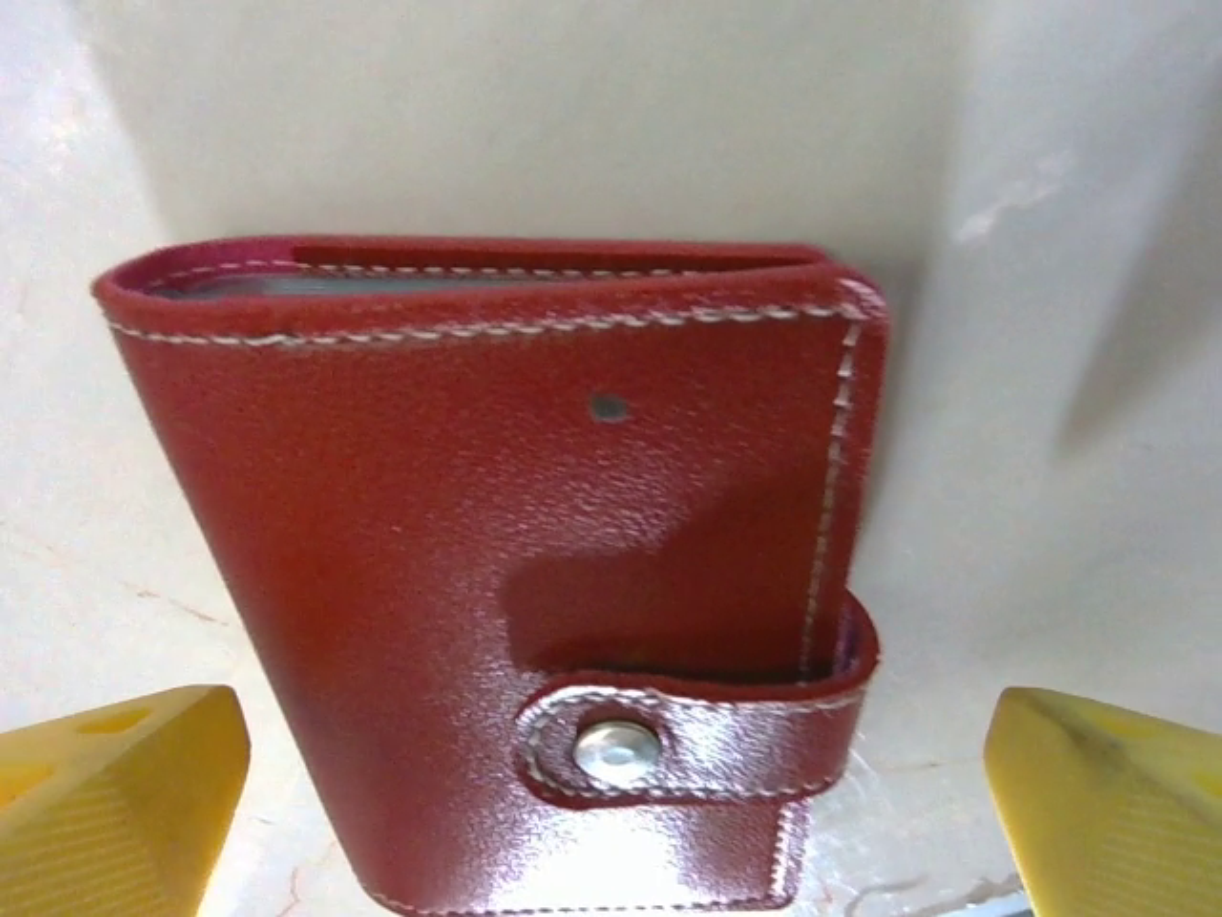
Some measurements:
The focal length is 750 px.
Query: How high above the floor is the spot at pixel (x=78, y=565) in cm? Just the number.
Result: 0.0
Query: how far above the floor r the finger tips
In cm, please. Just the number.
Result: 1.6
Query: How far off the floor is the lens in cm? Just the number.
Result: 7.4
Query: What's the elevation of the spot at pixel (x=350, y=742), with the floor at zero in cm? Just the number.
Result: 2.5
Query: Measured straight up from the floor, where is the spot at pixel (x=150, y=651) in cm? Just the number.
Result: 0.0
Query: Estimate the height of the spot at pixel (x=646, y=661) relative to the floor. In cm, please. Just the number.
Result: 2.1
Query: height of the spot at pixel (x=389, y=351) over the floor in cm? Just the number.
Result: 2.1
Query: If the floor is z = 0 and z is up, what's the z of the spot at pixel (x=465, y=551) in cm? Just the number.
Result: 2.2
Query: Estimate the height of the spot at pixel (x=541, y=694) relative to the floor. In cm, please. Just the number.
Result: 2.3
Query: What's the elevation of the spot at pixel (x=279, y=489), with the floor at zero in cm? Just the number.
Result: 2.4
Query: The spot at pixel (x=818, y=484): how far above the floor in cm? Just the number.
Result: 1.7
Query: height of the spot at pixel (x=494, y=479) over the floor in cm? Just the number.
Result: 2.1
